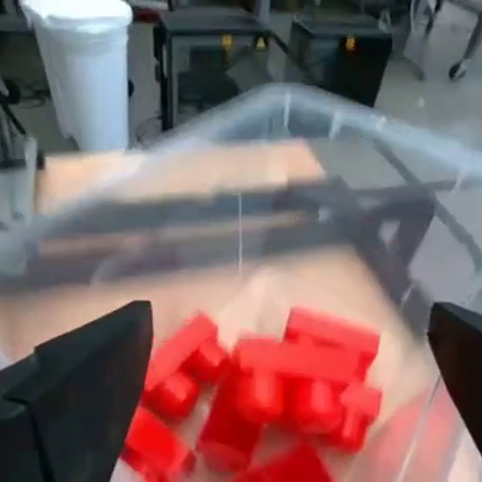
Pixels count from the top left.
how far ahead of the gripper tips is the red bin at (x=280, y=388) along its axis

10.4 cm

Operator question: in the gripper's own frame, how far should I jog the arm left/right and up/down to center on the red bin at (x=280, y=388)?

right: 0.3 cm and down: 10.8 cm

